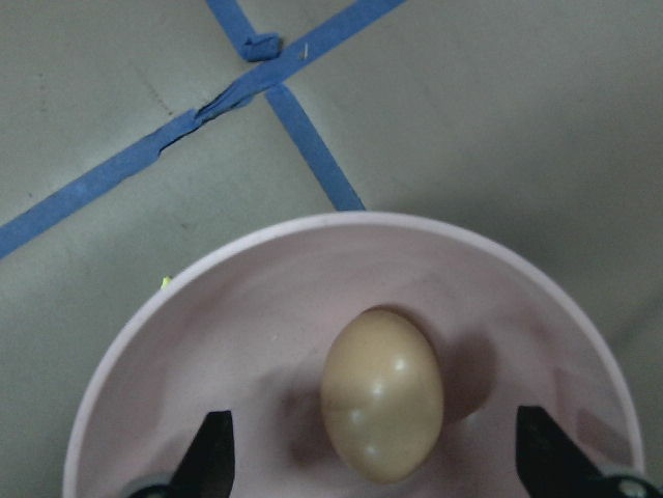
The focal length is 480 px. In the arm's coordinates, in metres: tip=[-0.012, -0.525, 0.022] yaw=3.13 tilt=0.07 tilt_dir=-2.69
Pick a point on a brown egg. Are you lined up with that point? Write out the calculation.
Brown egg: at (382, 394)
Going straight down, the gripper lands at: (371, 422)
Offset right in the picture: about 0.003 m
Offset up in the picture: about 0.011 m
Picture right, in the arm's axes = (cos(yaw), sin(yaw)) = (cos(3.13), sin(3.13)) = (-1.000, 0.012)
Picture up, in the arm's axes = (-sin(yaw), cos(yaw)) = (-0.012, -1.000)
Move = offset right * picture right + offset up * picture up = 0.003 * (-1.000, 0.012) + 0.011 * (-0.012, -1.000) = (-0.003, -0.011) m
Goal = tip + move = (-0.012, -0.525) + (-0.003, -0.011) = (-0.015, -0.536) m
Length of the move = sqrt((-0.003)^2 + (-0.011)^2) = 0.011 m
Lined up (within 0.02 m)? 0.011 < 0.02, so yes
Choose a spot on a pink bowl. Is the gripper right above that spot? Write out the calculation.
Pink bowl: at (259, 310)
Going straight down, the gripper lands at: (371, 422)
Offset right in the picture: about -0.038 m
Offset up in the picture: about 0.036 m
Picture right, in the arm's axes = (cos(yaw), sin(yaw)) = (cos(3.13), sin(3.13)) = (-1.000, 0.012)
Picture up, in the arm's axes = (-sin(yaw), cos(yaw)) = (-0.012, -1.000)
Move = offset right * picture right + offset up * picture up = -0.038 * (-1.000, 0.012) + 0.036 * (-0.012, -1.000) = (0.038, -0.036) m
Goal = tip + move = (-0.012, -0.525) + (0.038, -0.036) = (0.026, -0.561) m
Length of the move = sqrt(0.038^2 + (-0.036)^2) = 0.052 m
Lined up (within 0.02 m)? 0.052 >= 0.02, so no
